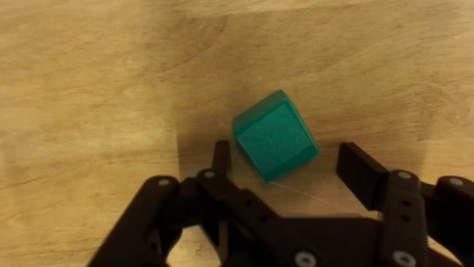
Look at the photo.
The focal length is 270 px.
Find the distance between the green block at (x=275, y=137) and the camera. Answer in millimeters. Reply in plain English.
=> The estimated depth of the green block at (x=275, y=137) from the camera is 140 mm.
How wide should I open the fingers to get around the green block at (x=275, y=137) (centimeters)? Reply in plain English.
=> The estimated width of the green block at (x=275, y=137) is 3.5 cm.
